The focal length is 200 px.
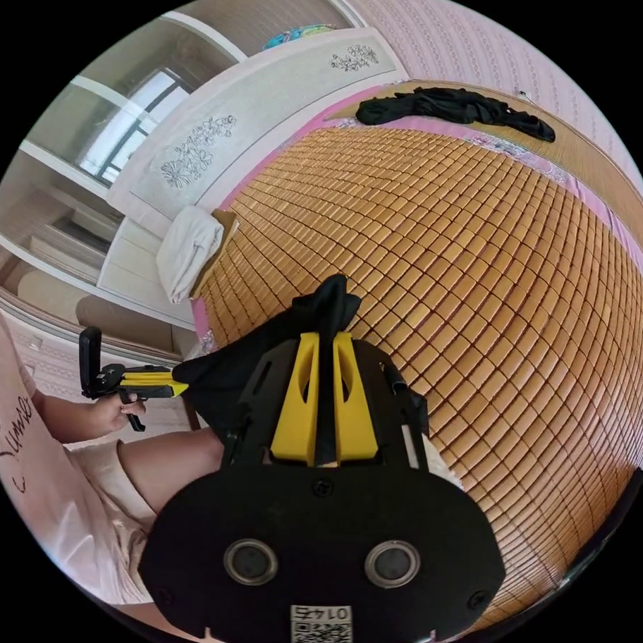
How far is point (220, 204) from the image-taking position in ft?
2.49

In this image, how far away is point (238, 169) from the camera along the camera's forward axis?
2.338 feet

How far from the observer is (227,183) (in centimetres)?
72.4

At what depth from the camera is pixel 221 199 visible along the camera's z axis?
0.75m

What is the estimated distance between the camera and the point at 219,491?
38mm

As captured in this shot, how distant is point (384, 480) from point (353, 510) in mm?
12

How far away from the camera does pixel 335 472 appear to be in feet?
0.15

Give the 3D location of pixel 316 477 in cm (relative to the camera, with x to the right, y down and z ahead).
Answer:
(-0.1, 4.3, 4.4)

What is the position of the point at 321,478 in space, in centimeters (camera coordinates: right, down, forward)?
(0.0, 4.3, 4.4)

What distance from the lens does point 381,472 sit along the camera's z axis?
0.04m

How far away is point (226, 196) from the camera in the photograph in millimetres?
753

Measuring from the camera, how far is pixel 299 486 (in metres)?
0.04

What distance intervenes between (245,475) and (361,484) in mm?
33

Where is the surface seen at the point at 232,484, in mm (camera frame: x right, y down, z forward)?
(-25, 45, 41)
